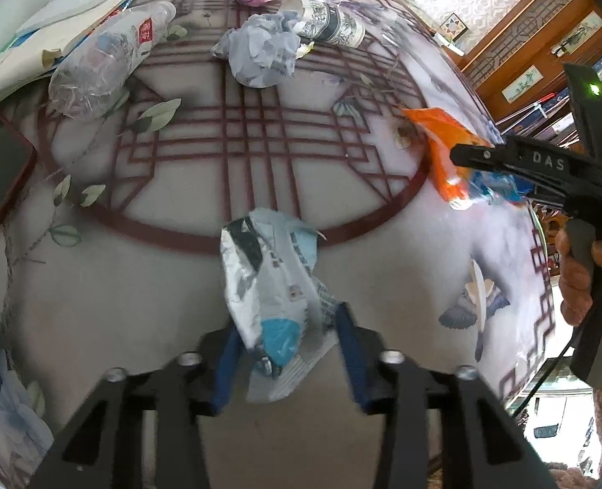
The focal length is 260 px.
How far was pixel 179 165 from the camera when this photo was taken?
0.474ft

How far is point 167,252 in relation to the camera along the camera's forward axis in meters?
0.129

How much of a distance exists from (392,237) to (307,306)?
0.336ft

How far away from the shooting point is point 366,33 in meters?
0.283

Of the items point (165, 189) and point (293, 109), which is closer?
point (165, 189)

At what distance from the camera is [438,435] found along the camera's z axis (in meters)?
0.147

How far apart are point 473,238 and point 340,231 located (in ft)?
0.502

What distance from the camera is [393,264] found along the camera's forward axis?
173mm

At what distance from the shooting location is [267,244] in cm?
10.7

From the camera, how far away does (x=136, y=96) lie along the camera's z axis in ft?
0.481

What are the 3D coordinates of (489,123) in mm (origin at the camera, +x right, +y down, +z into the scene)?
(341, -216, 332)

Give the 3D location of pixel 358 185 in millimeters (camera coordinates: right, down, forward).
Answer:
(42, -43, 182)

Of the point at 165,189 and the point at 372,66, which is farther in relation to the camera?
the point at 372,66

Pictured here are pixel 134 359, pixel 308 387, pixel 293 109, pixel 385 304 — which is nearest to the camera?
pixel 134 359

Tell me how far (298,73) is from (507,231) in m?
0.302

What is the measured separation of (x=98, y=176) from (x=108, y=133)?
3.7cm

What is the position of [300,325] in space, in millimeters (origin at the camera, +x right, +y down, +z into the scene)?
(0, 33, 103)

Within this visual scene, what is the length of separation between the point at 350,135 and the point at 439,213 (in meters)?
0.103

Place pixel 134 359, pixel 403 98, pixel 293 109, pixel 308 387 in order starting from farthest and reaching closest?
pixel 403 98
pixel 293 109
pixel 308 387
pixel 134 359

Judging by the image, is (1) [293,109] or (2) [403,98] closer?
(1) [293,109]

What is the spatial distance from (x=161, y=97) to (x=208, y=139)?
61 mm

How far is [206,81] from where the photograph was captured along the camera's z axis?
0.555 feet

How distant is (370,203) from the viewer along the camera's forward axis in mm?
181
